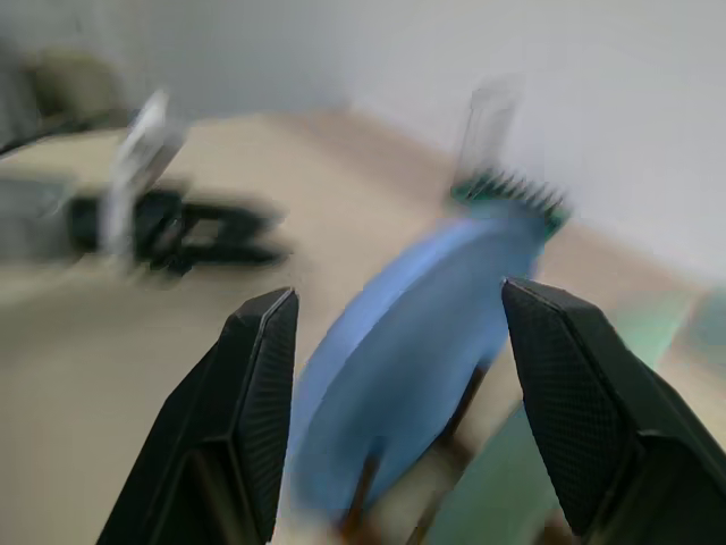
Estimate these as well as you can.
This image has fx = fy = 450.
camera depth of pixel (152,132)	29.7 centimeters
extra depth of pixel (522,350) over pixel (611,435)	3.1 centimeters
pixel (154,430) camera range	6.3 centimeters
